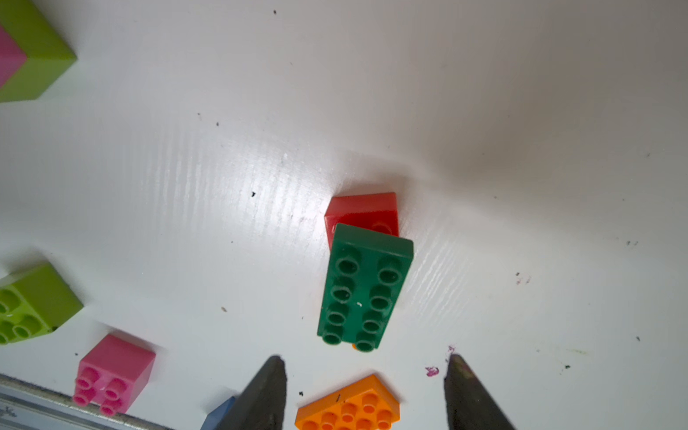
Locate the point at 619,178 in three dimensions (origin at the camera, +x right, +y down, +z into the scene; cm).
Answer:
(13.1, -1.6, 13.2)

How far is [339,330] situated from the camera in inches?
5.10

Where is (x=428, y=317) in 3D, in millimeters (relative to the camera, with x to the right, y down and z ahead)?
(50, 56, 172)

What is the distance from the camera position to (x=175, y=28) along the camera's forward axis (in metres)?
0.124

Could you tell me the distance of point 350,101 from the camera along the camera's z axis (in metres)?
0.129

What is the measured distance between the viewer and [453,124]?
130mm

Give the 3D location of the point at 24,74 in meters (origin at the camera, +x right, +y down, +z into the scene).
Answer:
(-0.121, -0.050, 0.118)

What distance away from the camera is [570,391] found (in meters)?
0.185

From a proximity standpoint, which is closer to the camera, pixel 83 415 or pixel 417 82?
pixel 417 82

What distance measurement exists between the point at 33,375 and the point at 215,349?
0.438 feet

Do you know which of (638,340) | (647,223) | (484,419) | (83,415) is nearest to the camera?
(484,419)

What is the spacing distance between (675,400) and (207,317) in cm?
30.1

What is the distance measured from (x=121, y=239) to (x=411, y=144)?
160 mm

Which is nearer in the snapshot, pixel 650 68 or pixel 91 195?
pixel 650 68

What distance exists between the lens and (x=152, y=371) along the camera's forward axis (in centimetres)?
20.5

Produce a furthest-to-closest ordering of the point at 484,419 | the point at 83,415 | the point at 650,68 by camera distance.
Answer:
the point at 83,415 > the point at 650,68 > the point at 484,419

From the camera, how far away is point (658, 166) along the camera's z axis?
0.129m

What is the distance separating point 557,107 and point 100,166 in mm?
215

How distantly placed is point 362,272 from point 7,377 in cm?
27.7

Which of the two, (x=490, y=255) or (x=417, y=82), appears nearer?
(x=417, y=82)

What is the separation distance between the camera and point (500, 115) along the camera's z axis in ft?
0.416

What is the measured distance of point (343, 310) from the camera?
0.122m

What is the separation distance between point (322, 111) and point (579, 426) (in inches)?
10.08
